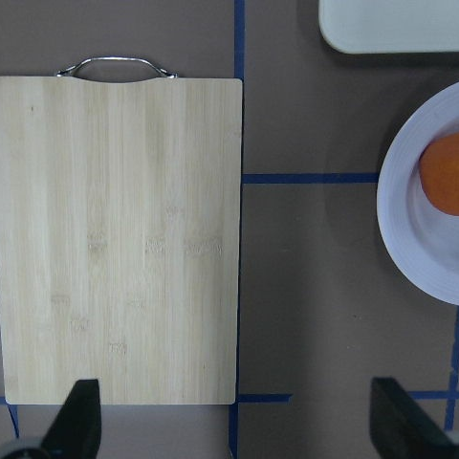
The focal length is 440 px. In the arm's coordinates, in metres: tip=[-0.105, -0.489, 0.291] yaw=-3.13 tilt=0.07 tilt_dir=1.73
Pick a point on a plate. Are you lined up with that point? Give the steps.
Plate: at (448, 253)
Going straight down, the gripper lands at: (206, 240)
Gap right in the picture ~ 0.241 m
Gap up in the picture ~ -0.016 m
Picture right, in the arm's axes = (cos(yaw), sin(yaw)) = (cos(-3.13), sin(-3.13)) = (-1.000, -0.012)
Picture up, in the arm's axes = (-sin(yaw), cos(yaw)) = (0.012, -1.000)
Move = gap right * picture right + gap up * picture up = 0.241 * (-1.000, -0.012) + (-0.016) * (0.012, -1.000) = (-0.241, 0.013) m
Goal = tip + move = (-0.105, -0.489) + (-0.241, 0.013) = (-0.346, -0.476) m
Length of the move = sqrt((-0.241)**2 + 0.013**2) = 0.241 m
Lined up (within 0.02 m)? 0.241 >= 0.02, so no
